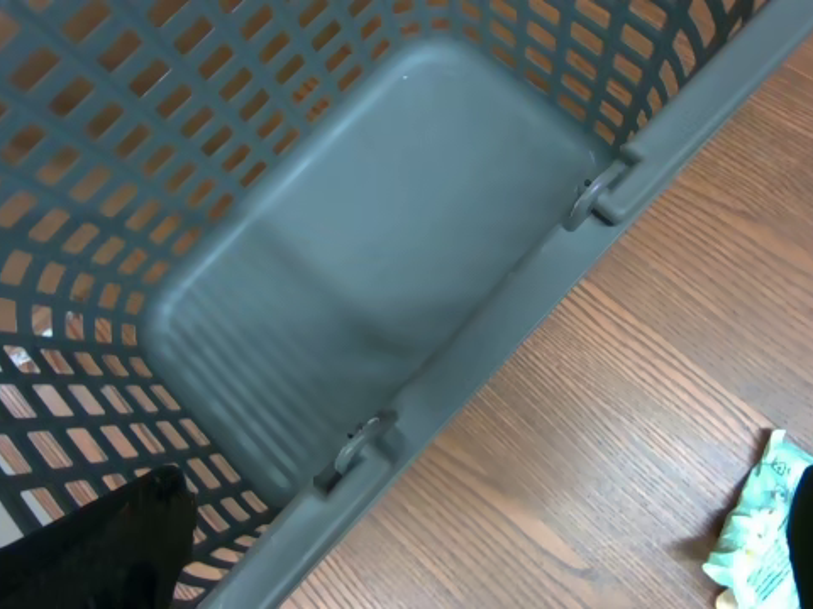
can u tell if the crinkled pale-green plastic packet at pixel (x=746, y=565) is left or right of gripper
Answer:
Confirmed: right.
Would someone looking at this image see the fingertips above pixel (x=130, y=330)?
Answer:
No.
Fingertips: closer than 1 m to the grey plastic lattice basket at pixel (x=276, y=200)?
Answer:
yes
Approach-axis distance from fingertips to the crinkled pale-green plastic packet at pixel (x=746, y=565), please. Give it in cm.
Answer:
16.6 cm in the pointing direction.
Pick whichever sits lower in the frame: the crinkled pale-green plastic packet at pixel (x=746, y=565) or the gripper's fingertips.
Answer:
In the frame, the crinkled pale-green plastic packet at pixel (x=746, y=565) appears lower than the gripper's fingertips.
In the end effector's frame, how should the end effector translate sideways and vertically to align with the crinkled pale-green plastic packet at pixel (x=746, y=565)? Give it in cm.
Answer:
It's 17.7 cm right and 22.7 cm down.
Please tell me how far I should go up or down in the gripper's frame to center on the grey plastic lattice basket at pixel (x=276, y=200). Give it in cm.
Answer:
The gripper should go 4.8 cm down.
